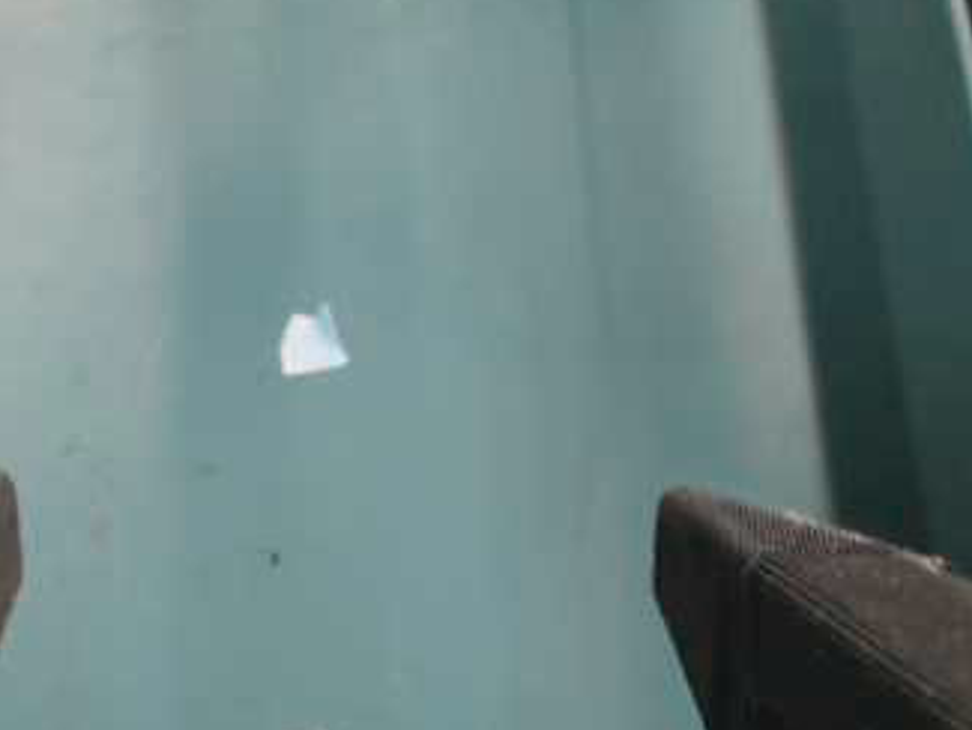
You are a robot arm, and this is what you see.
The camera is 0.22 metres above the work surface.
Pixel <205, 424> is 0.00 metres above the work surface.
